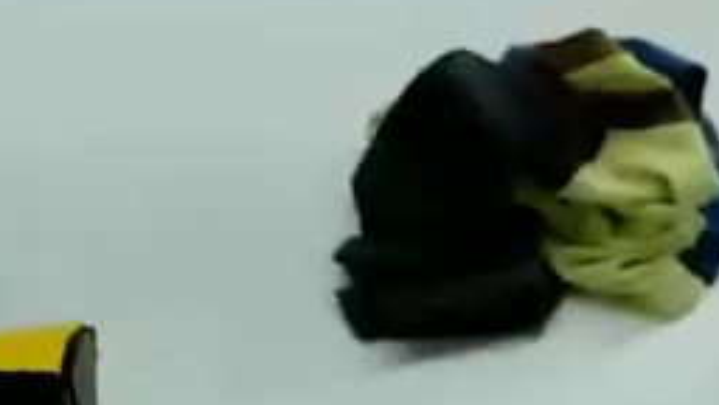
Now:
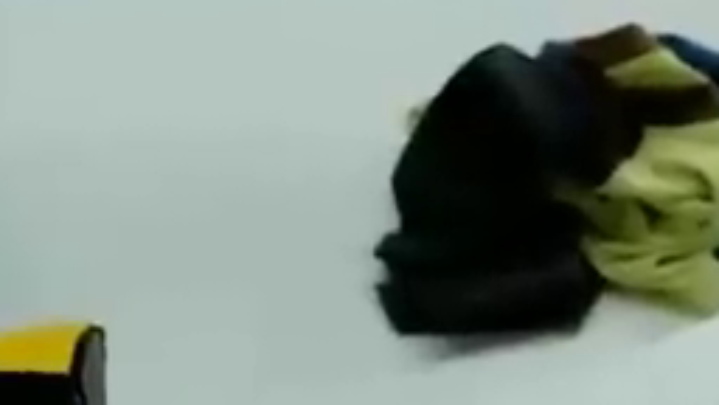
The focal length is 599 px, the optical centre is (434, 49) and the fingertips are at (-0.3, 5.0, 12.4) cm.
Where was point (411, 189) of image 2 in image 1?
[370, 193]
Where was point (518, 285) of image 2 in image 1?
[479, 289]
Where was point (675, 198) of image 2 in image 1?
[637, 201]
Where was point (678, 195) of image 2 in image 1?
[640, 199]
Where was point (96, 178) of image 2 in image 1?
[68, 185]
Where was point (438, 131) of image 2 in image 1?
[398, 135]
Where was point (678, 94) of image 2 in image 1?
[640, 98]
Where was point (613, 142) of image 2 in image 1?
[575, 145]
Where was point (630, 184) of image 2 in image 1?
[591, 188]
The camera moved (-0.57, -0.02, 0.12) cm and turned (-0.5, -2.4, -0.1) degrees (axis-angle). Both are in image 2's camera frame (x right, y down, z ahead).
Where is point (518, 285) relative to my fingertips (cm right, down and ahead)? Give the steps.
Same point in image 1: (479, 289)
Lens distortion: too large to triangulate
Depth by eye ≈ 21.3 cm
Right of the camera ≈ 3.2 cm
Down from the camera ≈ 8.9 cm
From the fingertips = (right, down, depth) − fingertips = (3.2, 8.9, 21.3) − (-0.3, 5.0, 12.4) = (3.5, 3.9, 8.9) cm
If I closed now, would that point be between the fingertips? no
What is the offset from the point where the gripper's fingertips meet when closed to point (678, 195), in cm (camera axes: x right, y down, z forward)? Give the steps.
Same point in image 1: (640, 199)
Lens distortion: too large to triangulate
Depth by eye ≈ 22.3 cm
Right of the camera ≈ 9.9 cm
Down from the camera ≈ 5.9 cm
From the fingertips = (right, down, depth) − fingertips = (9.9, 5.9, 22.3) − (-0.3, 5.0, 12.4) = (10.2, 0.9, 9.9) cm
If I closed now, would that point be between the fingertips? no
